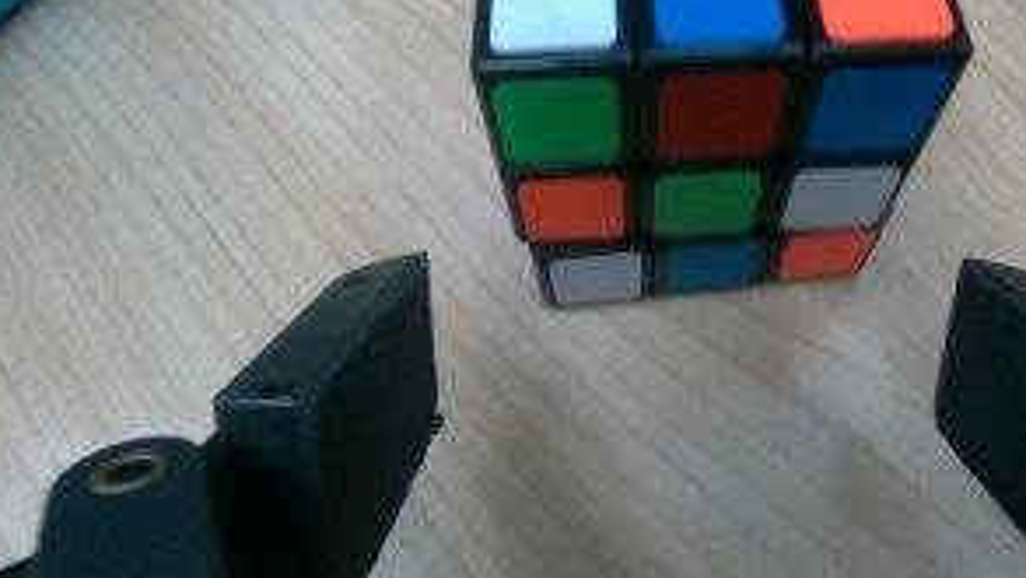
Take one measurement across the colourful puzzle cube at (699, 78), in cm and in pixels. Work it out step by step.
Actual size ≈ 5.4 cm
Edges: (474, 78), (957, 78)
Size in pixels = 957 - 474 = 483 px
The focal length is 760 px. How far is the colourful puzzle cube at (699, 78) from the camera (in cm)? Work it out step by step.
Distance from the camera = focal length · actual size / size in pixels = 760 · 5.4 / 483 = 8.5 cm
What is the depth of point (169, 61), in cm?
16.1
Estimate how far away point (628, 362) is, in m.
0.127
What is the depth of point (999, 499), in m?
0.084
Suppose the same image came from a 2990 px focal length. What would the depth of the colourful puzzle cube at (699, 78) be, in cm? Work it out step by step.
Distance from the camera = focal length · actual size / size in pixels = 2990 · 5.4 / 483 = 33.4 cm
